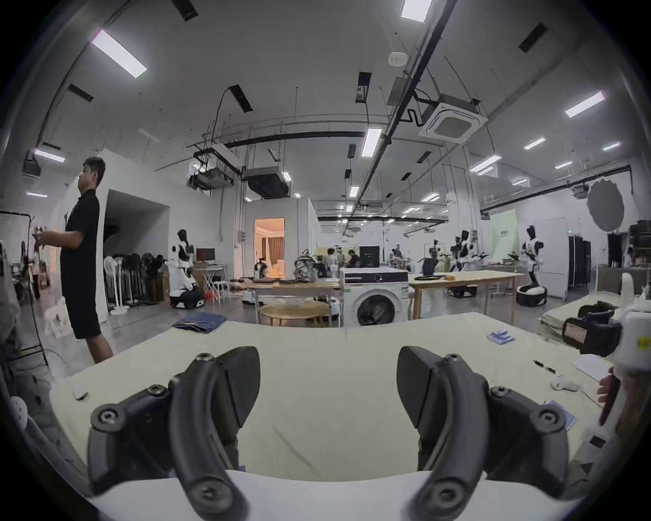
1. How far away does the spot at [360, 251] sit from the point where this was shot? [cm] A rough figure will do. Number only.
851
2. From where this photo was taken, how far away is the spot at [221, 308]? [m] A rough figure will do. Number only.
3.40
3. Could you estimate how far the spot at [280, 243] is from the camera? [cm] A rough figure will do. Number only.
687
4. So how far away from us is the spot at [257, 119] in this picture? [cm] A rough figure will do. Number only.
480
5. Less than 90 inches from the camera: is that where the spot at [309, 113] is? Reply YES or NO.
NO
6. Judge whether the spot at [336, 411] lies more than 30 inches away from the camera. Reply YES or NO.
NO
